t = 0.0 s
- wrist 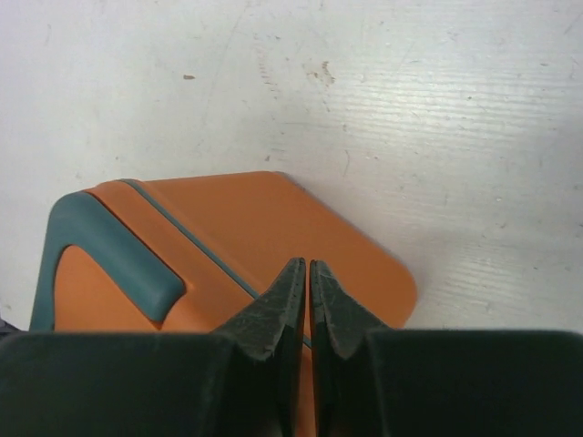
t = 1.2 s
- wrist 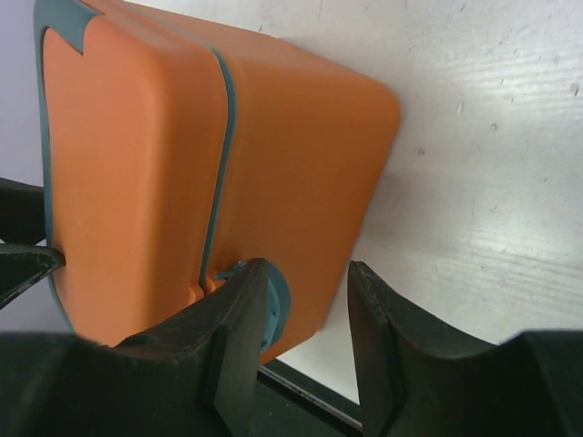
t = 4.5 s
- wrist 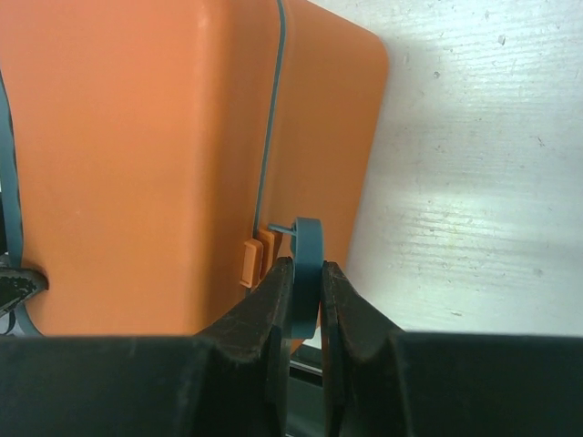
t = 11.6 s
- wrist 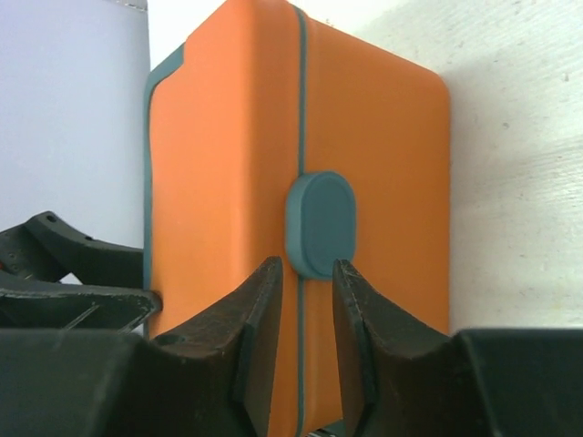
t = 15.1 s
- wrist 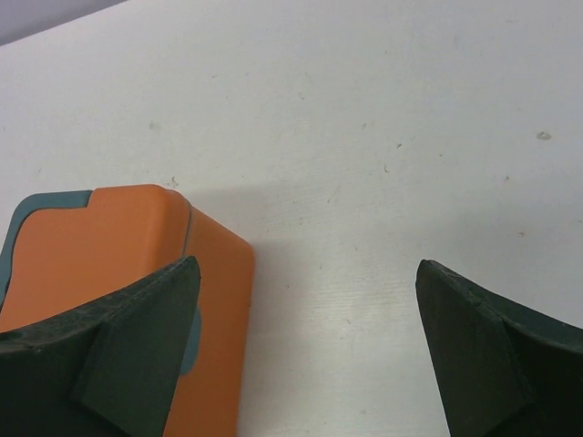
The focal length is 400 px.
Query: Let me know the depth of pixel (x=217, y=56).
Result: It's 53.2 cm away.
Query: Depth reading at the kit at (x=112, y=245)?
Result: Maybe 27.7 cm.
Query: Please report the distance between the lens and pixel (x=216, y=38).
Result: Pixel (x=216, y=38) sits about 54.4 cm away.
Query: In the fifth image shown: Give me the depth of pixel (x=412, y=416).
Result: Roughly 31.3 cm from the viewpoint.
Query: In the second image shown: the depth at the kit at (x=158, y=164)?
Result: Somewhere near 14.3 cm.
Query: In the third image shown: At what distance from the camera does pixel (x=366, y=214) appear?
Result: Close to 27.1 cm.
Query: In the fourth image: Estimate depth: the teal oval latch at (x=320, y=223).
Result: The depth is 17.1 cm.
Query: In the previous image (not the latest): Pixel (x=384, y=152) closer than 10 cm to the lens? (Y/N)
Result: N
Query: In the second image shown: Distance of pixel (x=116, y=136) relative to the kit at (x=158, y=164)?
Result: That's roughly 3.0 cm.
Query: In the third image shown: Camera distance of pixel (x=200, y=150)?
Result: Maybe 12.6 cm.
